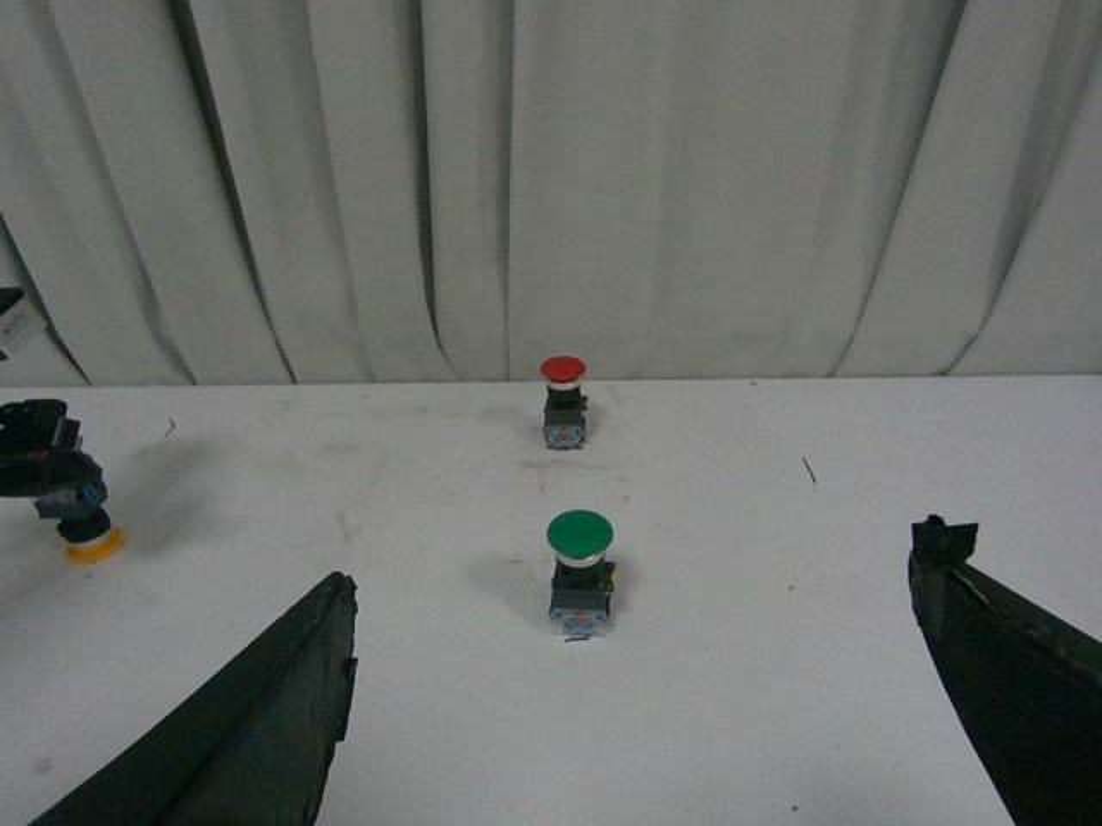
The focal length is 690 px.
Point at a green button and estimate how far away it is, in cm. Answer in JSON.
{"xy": [579, 534], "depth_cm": 39.5}
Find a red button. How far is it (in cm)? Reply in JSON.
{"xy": [563, 369], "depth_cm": 57.7}
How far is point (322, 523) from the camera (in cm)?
52.7
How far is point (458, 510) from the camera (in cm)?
53.8
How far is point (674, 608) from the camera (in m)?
0.443
